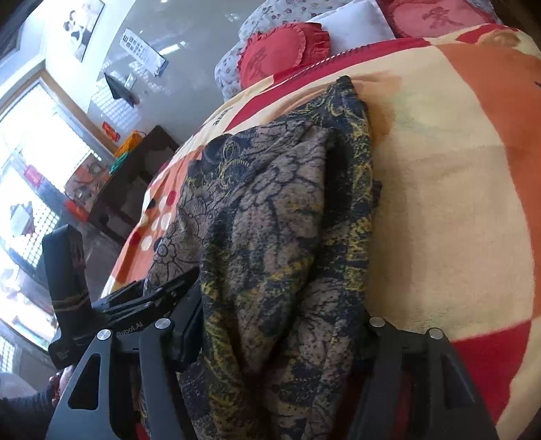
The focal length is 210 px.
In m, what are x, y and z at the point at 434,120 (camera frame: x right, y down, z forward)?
(0.098, -0.061, 0.090)

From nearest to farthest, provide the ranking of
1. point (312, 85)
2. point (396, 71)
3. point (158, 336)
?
point (158, 336), point (396, 71), point (312, 85)

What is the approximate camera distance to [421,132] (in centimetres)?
9.4

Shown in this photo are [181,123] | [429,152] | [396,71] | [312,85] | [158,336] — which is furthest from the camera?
[181,123]

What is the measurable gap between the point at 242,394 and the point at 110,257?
8.154 ft

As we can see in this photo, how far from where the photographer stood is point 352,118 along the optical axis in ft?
0.37

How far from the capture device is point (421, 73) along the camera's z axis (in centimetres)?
10.6

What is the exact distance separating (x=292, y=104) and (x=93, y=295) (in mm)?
2494

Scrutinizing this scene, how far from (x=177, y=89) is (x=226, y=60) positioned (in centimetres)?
70.6

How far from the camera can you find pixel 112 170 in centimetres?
134.9

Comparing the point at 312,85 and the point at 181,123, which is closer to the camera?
the point at 312,85

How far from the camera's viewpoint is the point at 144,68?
3.633 feet

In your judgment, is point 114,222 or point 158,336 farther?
point 114,222

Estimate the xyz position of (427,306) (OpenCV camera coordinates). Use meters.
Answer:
(0.062, 0.034, 0.063)

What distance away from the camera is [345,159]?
0.11 metres

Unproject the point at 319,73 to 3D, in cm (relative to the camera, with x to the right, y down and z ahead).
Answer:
(5.9, -18.0, 21.3)

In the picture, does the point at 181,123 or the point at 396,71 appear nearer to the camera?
the point at 396,71

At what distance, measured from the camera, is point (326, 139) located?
115 mm

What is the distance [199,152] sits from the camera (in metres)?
0.32

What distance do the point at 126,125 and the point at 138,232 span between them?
6.633ft

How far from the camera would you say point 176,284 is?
155 millimetres

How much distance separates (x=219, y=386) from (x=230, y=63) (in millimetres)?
1044

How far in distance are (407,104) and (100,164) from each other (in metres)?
2.35
